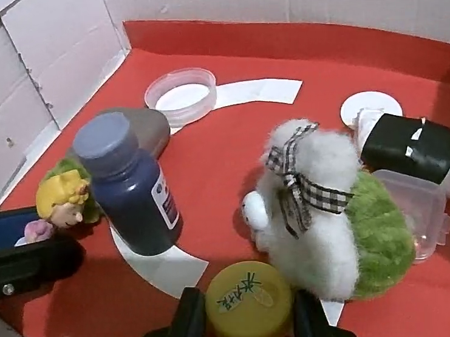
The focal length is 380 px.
Input: With an aperture of 3 cm, is the gripper wide enough for the doll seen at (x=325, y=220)?
Options: Yes | No
Output: No
Input: Which way along the image's horizontal axis does the dark blue bottle need to go to meet the doll? Reply with left or right.
Options: left | right
Output: right
Input: In the camera view, which way is the yellow lid from the doll: left or right?
Options: left | right
Output: left
